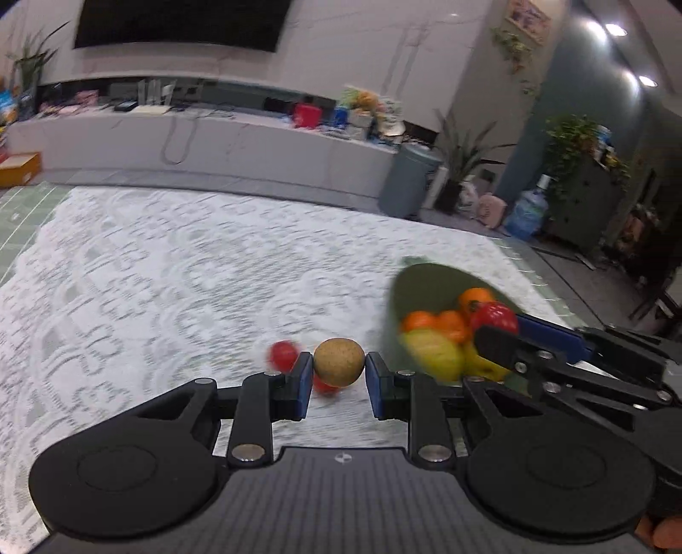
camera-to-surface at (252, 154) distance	1.533 meters
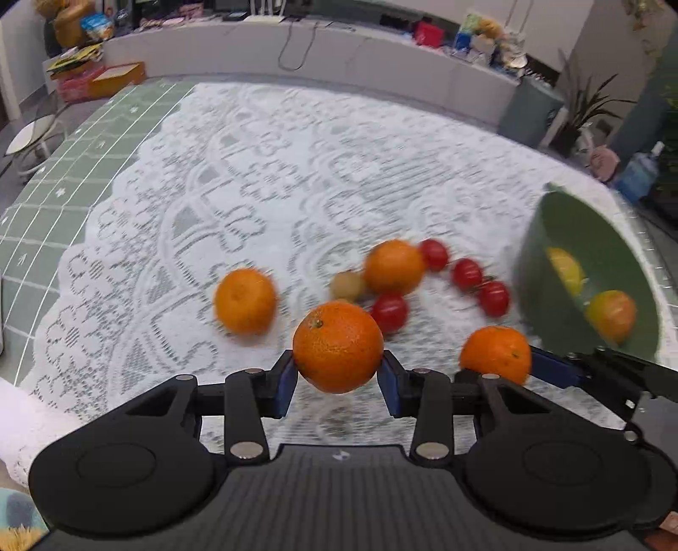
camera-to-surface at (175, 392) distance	0.086 meters
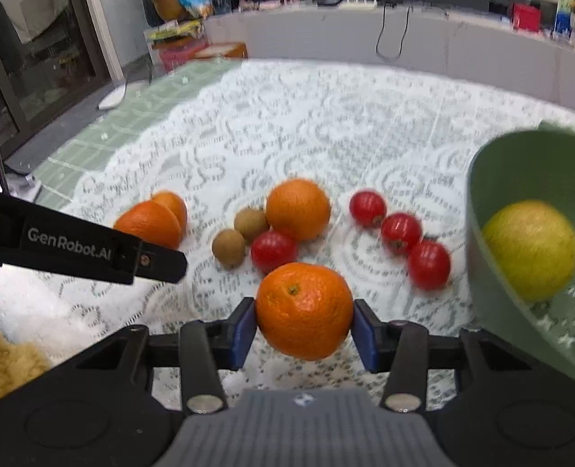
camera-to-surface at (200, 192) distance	0.322 meters
